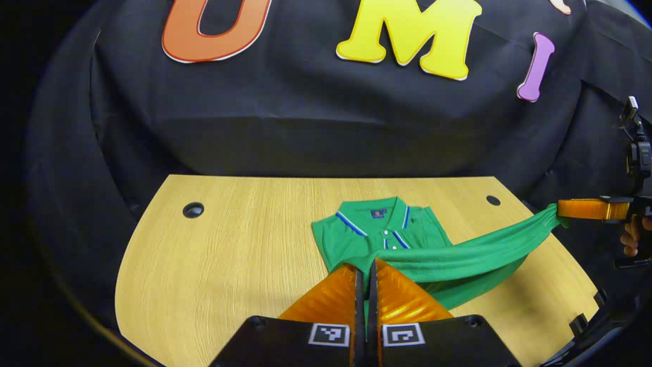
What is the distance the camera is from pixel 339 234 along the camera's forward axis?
0.45 meters

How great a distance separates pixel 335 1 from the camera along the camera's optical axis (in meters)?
0.34

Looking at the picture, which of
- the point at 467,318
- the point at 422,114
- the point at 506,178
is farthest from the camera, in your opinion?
the point at 506,178

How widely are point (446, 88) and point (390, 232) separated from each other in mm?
429

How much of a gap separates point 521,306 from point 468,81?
2.072 ft

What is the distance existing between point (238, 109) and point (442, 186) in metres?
0.60

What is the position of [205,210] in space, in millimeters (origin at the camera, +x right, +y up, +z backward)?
(-279, -72, -464)

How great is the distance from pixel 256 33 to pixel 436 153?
59.8cm

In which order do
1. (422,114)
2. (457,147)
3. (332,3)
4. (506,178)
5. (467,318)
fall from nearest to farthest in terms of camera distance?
1. (467,318)
2. (332,3)
3. (422,114)
4. (457,147)
5. (506,178)

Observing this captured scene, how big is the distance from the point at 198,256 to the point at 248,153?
305 millimetres

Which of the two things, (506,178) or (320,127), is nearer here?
(320,127)

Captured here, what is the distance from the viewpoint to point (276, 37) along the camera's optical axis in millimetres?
386

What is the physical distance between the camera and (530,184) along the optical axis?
0.73 m

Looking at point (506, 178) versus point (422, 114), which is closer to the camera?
point (422, 114)

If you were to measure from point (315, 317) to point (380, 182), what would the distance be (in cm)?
56.2

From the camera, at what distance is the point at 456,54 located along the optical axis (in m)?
0.41

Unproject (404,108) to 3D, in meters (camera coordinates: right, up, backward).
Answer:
(0.187, 0.209, -0.503)

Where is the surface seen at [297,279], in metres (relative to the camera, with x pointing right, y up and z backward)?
(-0.055, -0.183, -0.352)

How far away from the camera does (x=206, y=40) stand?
36.1 cm

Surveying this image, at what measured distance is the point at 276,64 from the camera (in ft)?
1.38

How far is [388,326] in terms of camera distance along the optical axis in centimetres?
6.8

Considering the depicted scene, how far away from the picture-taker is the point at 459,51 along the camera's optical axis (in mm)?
403
